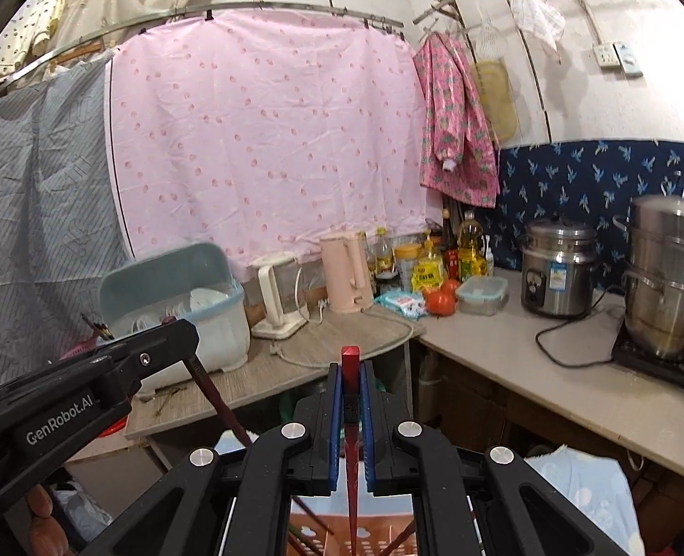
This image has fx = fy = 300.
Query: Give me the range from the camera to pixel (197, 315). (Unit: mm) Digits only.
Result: 596
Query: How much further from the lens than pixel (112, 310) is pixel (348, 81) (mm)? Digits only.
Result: 323
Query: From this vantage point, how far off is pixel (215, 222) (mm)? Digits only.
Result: 812
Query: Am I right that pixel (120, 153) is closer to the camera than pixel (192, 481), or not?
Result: no
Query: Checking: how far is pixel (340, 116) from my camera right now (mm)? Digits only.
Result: 957
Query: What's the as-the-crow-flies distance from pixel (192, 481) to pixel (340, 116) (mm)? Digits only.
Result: 1102
